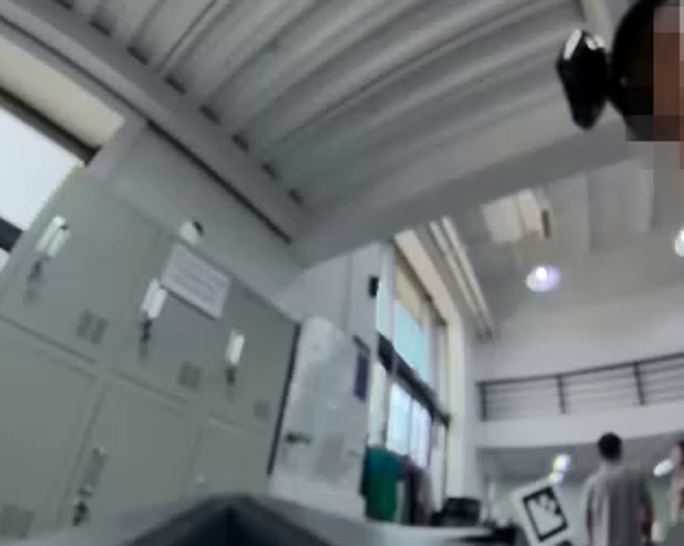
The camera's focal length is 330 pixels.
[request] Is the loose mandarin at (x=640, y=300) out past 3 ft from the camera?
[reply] loose mandarin not visible
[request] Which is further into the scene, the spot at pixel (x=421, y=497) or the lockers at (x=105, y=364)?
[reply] the spot at pixel (x=421, y=497)
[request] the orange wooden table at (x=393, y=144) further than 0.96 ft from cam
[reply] orange wooden table not visible
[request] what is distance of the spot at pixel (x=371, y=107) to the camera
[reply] 5.5 ft
